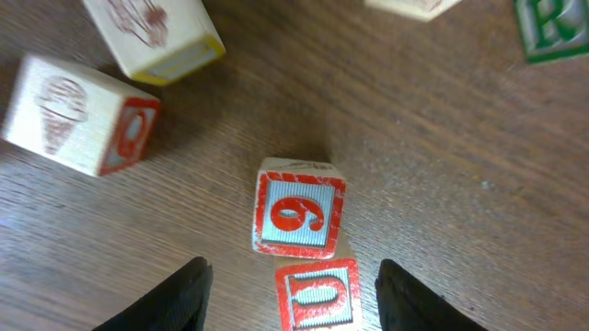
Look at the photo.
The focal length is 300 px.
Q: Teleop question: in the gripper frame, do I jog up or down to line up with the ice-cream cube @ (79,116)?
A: Up.
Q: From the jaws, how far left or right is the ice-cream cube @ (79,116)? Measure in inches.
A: 2.7 inches to the left.
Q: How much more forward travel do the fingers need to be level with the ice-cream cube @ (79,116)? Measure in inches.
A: Approx. 0.8 inches.
